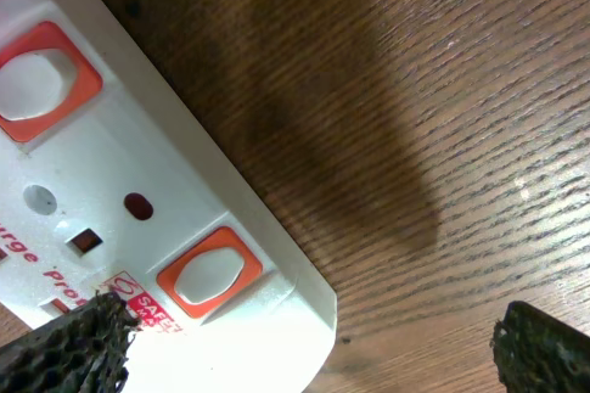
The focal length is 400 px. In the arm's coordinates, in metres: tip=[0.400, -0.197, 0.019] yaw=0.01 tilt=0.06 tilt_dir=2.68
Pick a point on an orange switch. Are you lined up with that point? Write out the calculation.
Orange switch: at (218, 267)
Where the gripper would land: (318, 286)
Gap right in the image: about -0.024 m
Gap up in the image: about 0.012 m
Image right, in the arm's axes = (cos(yaw), sin(yaw)) = (cos(0.01), sin(0.01)) = (1.000, 0.010)
Image up, in the arm's axes = (-sin(yaw), cos(yaw)) = (-0.010, 1.000)
Move = gap right * image right + gap up * image up = -0.024 * (1.000, 0.010) + 0.012 * (-0.010, 1.000) = (-0.024, 0.012) m
New position = tip + move = (0.400, -0.197) + (-0.024, 0.012) = (0.376, -0.185) m
Distance to move = sqrt((-0.024)^2 + 0.012^2) = 0.027 m
Lined up (within 0.02 m)? 0.027 >= 0.02, so no
